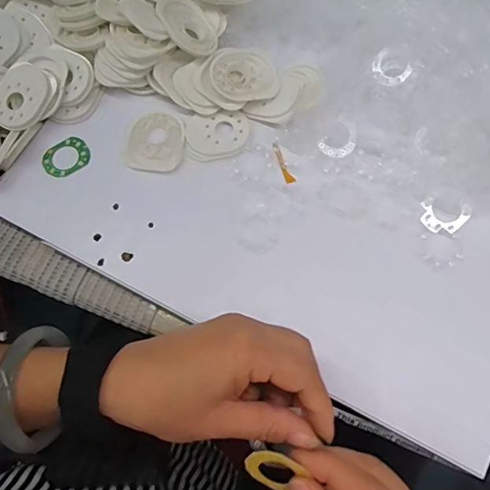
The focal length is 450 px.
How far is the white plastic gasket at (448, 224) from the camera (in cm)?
34.8
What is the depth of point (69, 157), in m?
0.37
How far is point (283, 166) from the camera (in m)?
0.37
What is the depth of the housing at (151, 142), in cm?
38.0
